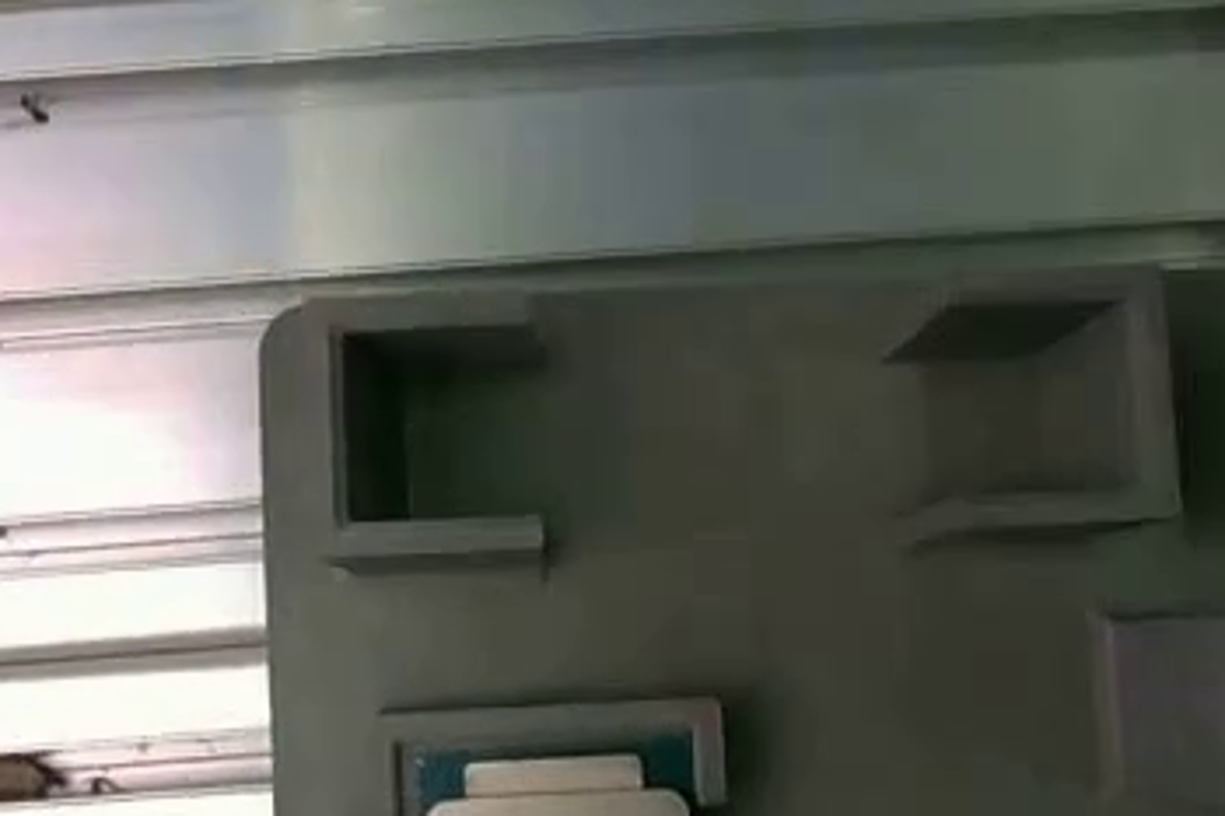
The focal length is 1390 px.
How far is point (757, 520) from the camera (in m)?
0.238
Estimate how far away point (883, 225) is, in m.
0.249
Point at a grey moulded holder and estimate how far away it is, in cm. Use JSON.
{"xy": [1044, 372], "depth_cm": 23.6}
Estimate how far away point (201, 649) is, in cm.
24.3
